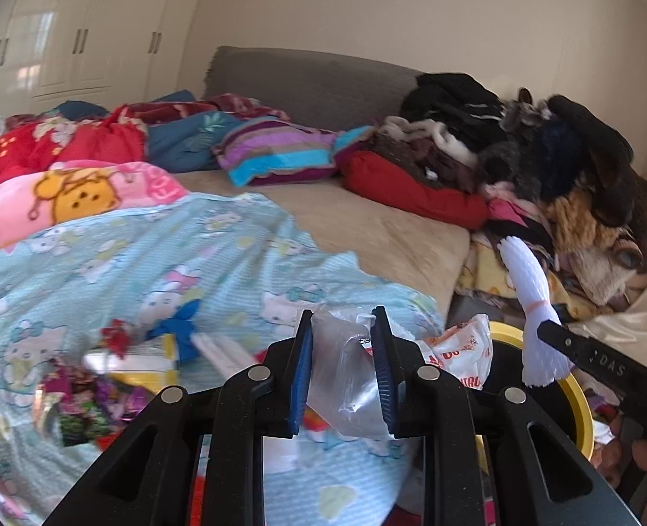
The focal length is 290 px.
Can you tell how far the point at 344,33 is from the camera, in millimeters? 1483 millimeters
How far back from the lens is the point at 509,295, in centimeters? 81 centimeters
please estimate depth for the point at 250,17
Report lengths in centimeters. 169 centimeters
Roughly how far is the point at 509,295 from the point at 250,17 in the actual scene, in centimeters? 265 centimeters
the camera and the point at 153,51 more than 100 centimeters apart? yes
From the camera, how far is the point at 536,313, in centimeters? 20 centimeters
